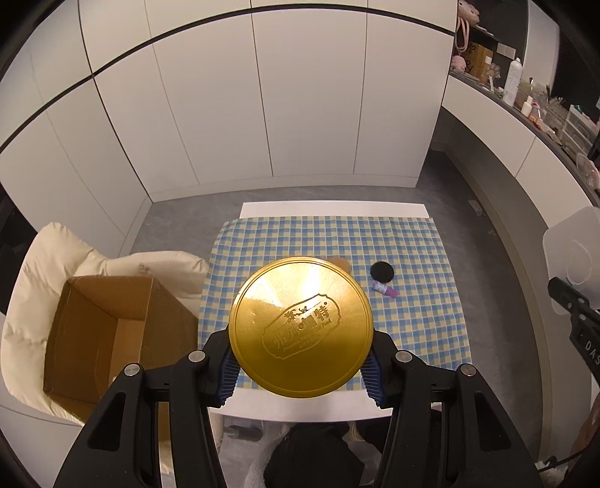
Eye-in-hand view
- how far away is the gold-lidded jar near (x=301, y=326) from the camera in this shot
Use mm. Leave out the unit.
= 83
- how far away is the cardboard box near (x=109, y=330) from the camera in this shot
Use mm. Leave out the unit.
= 441
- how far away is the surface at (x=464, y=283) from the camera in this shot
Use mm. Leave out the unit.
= 945
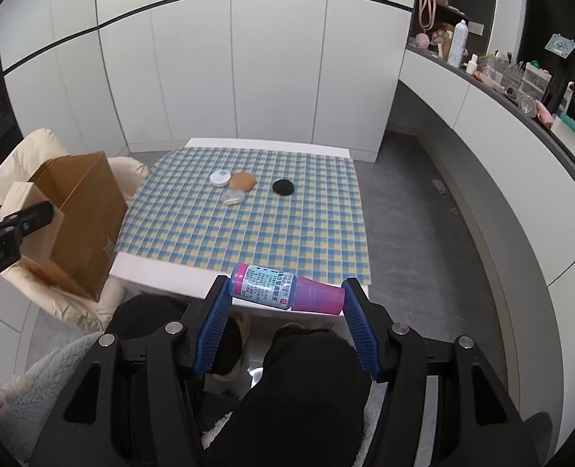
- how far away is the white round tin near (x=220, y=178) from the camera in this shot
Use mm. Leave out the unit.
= 595
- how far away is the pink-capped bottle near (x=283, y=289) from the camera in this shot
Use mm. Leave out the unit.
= 111
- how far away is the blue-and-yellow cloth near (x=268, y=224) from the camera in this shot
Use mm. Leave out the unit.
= 527
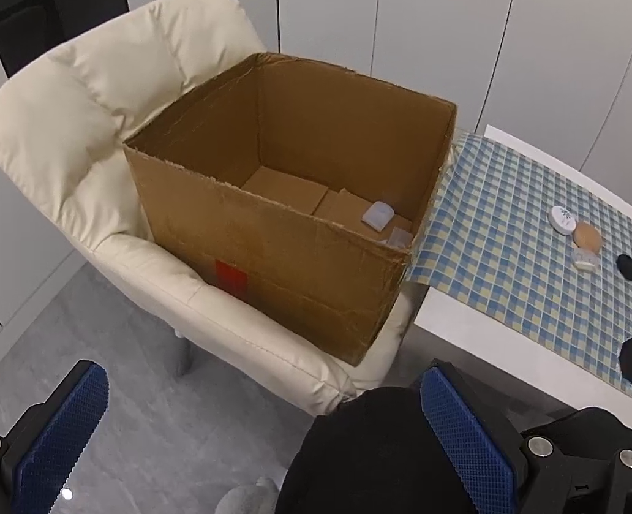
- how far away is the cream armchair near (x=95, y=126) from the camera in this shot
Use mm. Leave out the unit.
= 412
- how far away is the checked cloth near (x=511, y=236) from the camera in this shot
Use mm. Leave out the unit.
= 542
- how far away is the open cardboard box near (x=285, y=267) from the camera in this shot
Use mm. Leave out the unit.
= 356
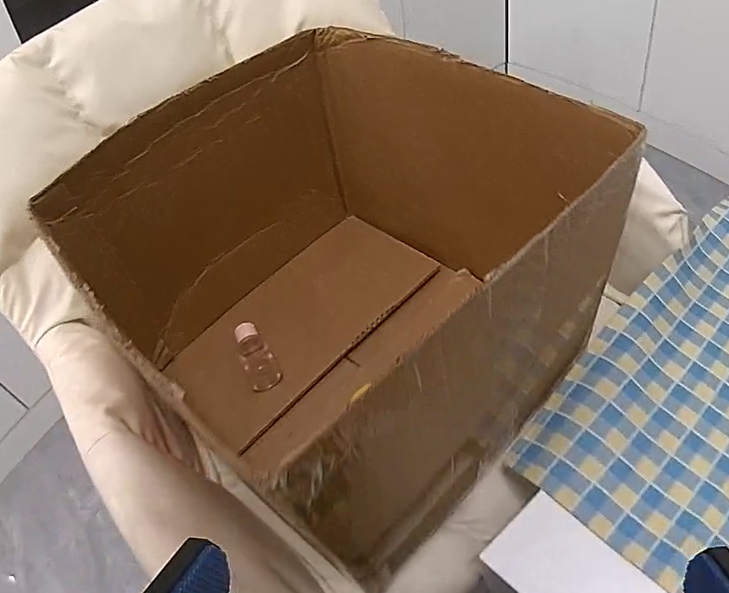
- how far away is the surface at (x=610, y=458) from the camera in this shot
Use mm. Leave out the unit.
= 324
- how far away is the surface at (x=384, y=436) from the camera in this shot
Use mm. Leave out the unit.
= 217
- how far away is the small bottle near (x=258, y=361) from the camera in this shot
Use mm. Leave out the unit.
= 462
